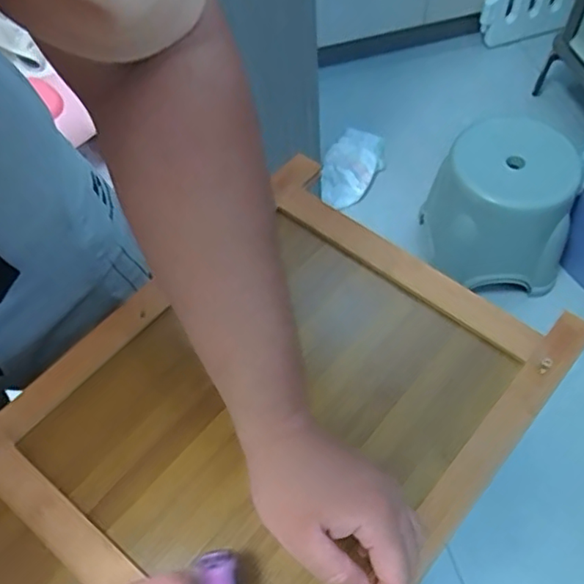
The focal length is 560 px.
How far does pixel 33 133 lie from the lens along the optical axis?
502 millimetres

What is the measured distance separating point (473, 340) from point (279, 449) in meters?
0.22

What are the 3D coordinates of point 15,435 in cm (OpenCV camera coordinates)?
(-21.1, 11.2, 42.5)

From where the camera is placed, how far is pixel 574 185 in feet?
3.61

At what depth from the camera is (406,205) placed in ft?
5.13

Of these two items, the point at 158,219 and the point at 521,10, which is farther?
the point at 521,10

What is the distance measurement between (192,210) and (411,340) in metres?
0.23

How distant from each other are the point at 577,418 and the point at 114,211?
3.379ft

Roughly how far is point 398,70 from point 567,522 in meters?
1.26

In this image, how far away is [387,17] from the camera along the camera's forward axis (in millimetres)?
1602

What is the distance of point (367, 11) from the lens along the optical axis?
1.58m

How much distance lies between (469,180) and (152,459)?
3.027 ft

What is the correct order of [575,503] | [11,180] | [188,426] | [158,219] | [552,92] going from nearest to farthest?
[158,219] < [188,426] < [11,180] < [575,503] < [552,92]

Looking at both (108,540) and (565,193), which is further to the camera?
(565,193)

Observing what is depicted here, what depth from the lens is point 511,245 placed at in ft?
3.64

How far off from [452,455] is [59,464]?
0.29 metres

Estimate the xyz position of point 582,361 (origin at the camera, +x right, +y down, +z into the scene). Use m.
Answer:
(0.643, 0.156, 1.189)

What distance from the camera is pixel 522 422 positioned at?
15.92 inches

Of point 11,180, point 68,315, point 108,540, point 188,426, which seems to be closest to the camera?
point 108,540

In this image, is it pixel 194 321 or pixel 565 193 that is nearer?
pixel 194 321

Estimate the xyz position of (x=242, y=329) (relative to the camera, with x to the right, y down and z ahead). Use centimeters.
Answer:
(-2.8, 2.3, 31.8)

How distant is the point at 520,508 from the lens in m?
1.04

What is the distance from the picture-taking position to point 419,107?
1.60m
